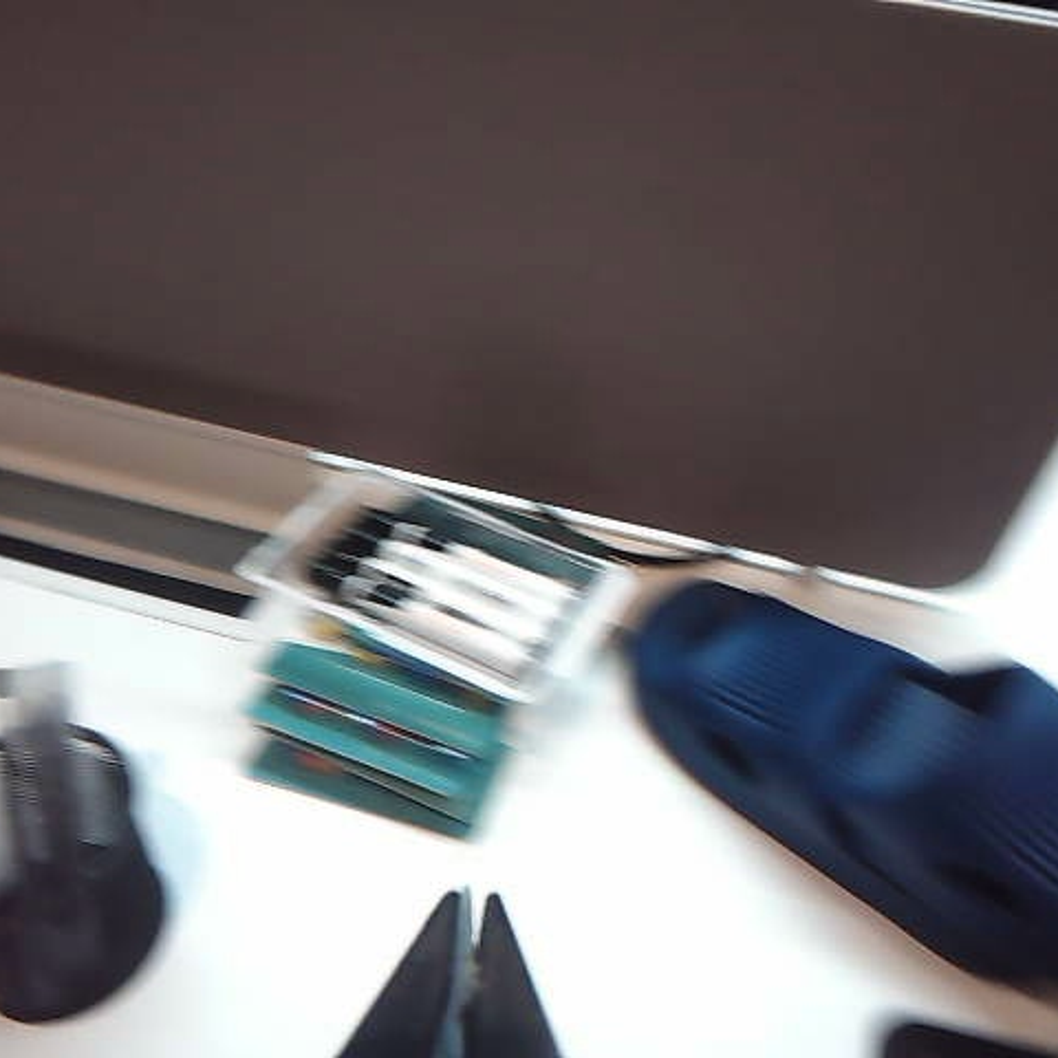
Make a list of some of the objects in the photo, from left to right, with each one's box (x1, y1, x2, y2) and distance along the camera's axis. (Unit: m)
1. clear plastic box: [236, 472, 635, 703]; 0.511 m
2. white marker: [339, 577, 529, 677]; 0.517 m
3. white marker: [357, 558, 549, 644]; 0.525 m
4. white marker: [377, 540, 562, 622]; 0.536 m
5. white marker: [390, 522, 575, 602]; 0.529 m

